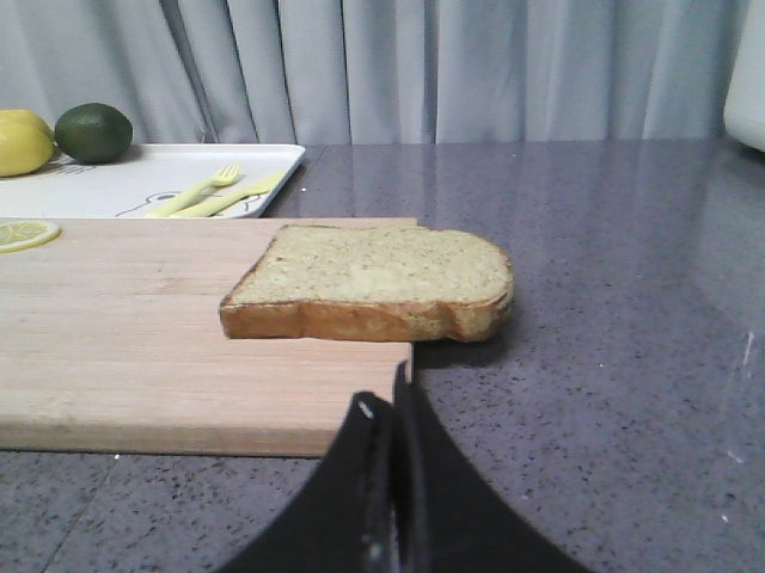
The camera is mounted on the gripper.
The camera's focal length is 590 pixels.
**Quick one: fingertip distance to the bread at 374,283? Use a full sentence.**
The straight-line distance between the gripper tips and the bread at 374,283 is 18.2 centimeters.

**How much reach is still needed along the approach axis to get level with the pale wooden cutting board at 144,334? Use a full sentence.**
Looking down the gripper's axis, the fingertips are behind the pale wooden cutting board at 144,334 by 16.4 centimeters.

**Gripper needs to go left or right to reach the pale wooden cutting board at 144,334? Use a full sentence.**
Relative to my fingers, the pale wooden cutting board at 144,334 is on my left.

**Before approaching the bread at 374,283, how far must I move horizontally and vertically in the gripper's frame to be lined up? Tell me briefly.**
You'd move 0.6 centimeters left and 3.8 centimeters down.

